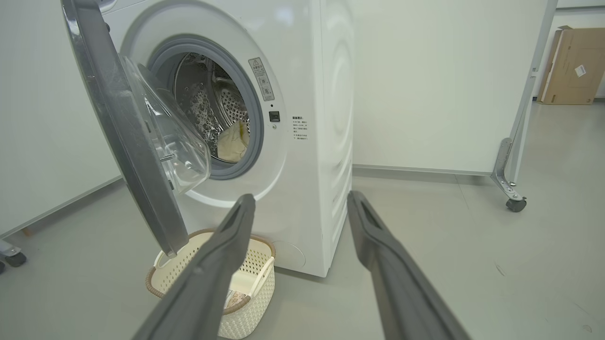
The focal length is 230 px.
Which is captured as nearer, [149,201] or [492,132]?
[149,201]

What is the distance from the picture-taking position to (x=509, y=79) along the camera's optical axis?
33.09 inches

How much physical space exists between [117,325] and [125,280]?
0.163 metres

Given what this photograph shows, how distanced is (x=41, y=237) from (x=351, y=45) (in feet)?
4.723

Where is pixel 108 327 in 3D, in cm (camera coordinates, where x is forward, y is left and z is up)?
(57.5, 50.3, -41.2)

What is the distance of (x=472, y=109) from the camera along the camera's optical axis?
0.917 meters

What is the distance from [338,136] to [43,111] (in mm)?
1264

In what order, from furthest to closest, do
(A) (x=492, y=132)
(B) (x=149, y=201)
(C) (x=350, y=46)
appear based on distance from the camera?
(A) (x=492, y=132)
(C) (x=350, y=46)
(B) (x=149, y=201)

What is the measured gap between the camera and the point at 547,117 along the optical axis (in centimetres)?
190.2

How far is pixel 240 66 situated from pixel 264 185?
0.269 metres

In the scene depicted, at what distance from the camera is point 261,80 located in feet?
1.488

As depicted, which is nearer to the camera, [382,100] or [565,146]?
[382,100]

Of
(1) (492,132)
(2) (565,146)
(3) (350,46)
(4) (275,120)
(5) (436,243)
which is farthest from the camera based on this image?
(2) (565,146)

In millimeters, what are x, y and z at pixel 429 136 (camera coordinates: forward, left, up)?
(1005, -546, 139)

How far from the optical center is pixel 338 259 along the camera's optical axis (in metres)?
0.724

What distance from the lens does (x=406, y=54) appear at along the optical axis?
89.8 cm

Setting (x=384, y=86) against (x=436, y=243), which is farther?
(x=384, y=86)

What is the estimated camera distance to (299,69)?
0.404 metres

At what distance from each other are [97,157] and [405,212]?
59.38 inches

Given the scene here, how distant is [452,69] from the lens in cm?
87.8

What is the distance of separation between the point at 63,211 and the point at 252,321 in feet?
4.116

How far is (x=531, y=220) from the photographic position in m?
0.813

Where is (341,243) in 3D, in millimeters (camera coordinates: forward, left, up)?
(782, -130, -252)
